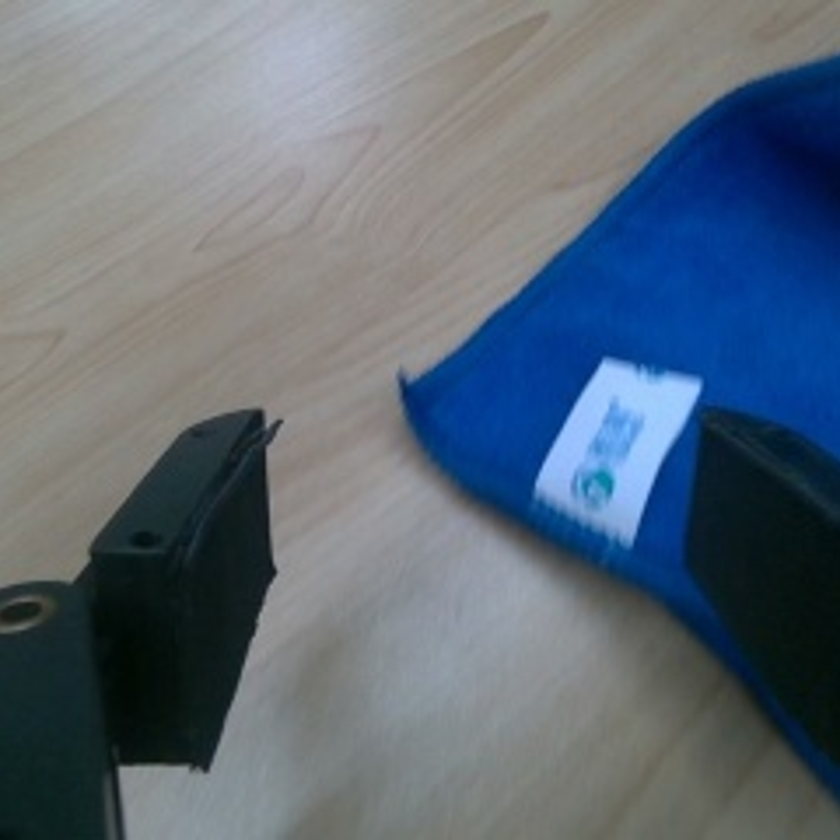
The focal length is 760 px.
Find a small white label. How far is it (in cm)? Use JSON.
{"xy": [631, 407], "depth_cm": 15.6}
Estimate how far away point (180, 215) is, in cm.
19.4
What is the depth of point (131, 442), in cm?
16.1
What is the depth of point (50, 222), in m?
0.193
